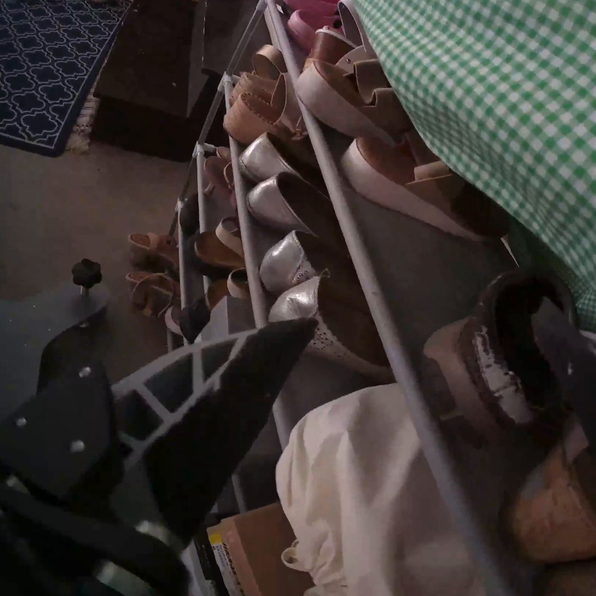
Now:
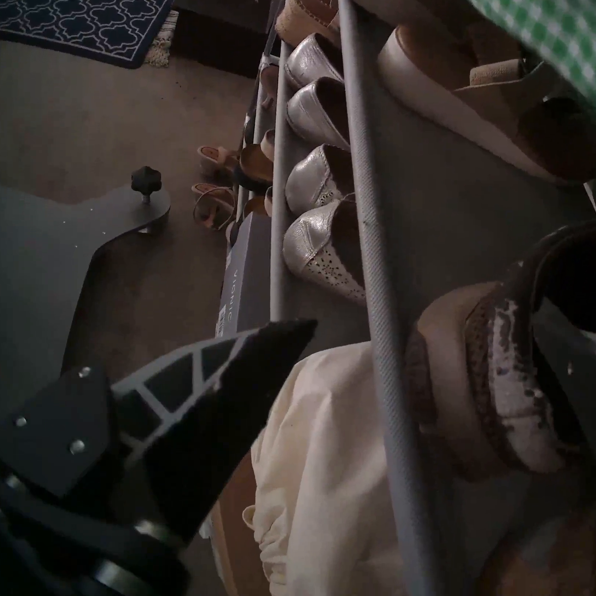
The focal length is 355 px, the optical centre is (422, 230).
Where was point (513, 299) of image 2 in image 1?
[484, 324]
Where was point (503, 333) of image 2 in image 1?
[483, 344]
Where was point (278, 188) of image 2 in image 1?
[253, 272]
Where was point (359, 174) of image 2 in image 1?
[357, 257]
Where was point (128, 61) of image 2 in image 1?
[49, 149]
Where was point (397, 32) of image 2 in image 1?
[357, 143]
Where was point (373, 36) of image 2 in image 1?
[332, 144]
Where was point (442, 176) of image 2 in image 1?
[405, 249]
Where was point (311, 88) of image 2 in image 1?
[273, 182]
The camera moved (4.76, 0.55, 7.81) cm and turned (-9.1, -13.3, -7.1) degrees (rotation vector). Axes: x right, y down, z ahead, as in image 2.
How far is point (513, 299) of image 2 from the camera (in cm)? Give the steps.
Match in image 1: (484, 324)
Lens distortion: small
With the camera's turn undone = (484, 324) rotated by (9.1, 13.3, 7.1) degrees = (561, 282)
Parallax in x = 561 - 513 = 48 px
Pixels from centre = 561 - 422 = 139 px
Depth = (focal length × move right - pixels from centre × move ahead) / parallax = (355 × 4.76 - 139 × 7.81) / 48 = (1689.8 - 1085.59) / 48 = 604.21 / 48 = 12.6 cm
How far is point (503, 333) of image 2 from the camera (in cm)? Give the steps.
Match in image 1: (483, 344)
Lens distortion: small
With the camera's turn undone = (483, 344) rotated by (9.1, 13.3, 7.1) degrees = (557, 301)
Parallax in x = 557 - 503 = 54 px
Pixels from centre = 557 - 422 = 135 px
Depth = (focal length × move right - pixels from centre × move ahead) / parallax = (355 × 4.76 - 135 × 7.81) / 54 = (1689.8 - 1054.35) / 54 = 635.45 / 54 = 11.8 cm
